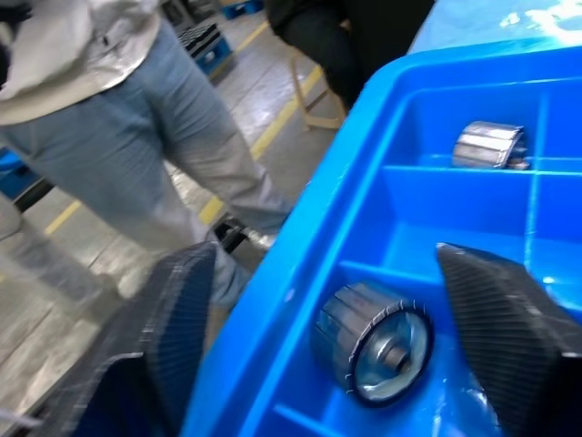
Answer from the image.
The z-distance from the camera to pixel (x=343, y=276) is 125 mm.
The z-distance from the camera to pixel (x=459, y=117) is 159 mm.
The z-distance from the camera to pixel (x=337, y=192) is 129 mm.
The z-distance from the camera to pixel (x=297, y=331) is 109 mm.
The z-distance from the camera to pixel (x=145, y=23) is 570 mm.
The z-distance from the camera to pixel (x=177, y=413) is 71 mm.
